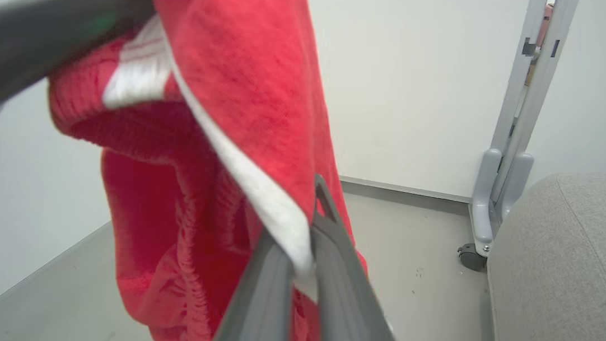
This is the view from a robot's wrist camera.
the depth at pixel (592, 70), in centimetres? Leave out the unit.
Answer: 54.6
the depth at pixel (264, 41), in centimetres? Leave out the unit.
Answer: 7.2
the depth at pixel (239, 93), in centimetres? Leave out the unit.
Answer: 6.9
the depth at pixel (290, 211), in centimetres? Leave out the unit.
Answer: 7.6
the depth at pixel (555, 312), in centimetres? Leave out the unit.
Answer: 30.0
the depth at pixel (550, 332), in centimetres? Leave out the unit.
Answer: 29.6
